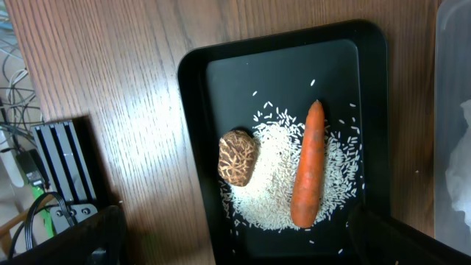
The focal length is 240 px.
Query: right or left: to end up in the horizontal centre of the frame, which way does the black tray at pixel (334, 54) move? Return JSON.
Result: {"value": "left"}
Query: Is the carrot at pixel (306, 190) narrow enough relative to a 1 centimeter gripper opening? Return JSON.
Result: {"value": false}
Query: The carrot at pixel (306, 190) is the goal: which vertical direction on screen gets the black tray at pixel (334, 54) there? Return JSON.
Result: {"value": "down"}
